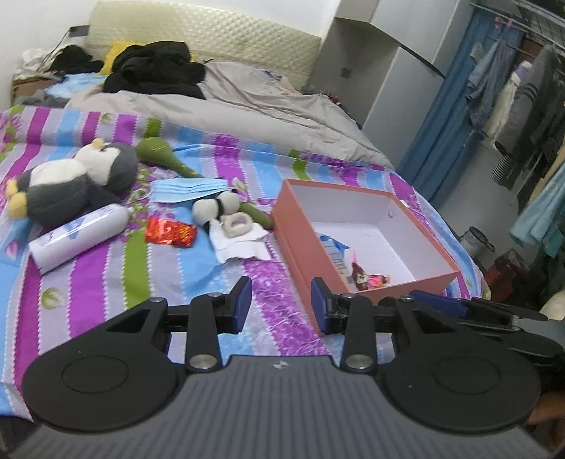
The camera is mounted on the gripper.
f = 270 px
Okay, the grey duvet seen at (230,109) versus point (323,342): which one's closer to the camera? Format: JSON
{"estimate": "point (323,342)"}
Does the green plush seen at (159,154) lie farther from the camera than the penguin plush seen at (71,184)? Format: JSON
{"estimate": true}
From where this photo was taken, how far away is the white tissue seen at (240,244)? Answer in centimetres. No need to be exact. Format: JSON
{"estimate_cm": 51}
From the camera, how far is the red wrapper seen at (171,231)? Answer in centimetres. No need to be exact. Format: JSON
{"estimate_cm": 49}
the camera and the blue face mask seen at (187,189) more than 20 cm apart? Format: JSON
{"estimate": true}
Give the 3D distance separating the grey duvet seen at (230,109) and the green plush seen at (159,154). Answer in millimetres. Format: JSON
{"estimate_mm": 342}
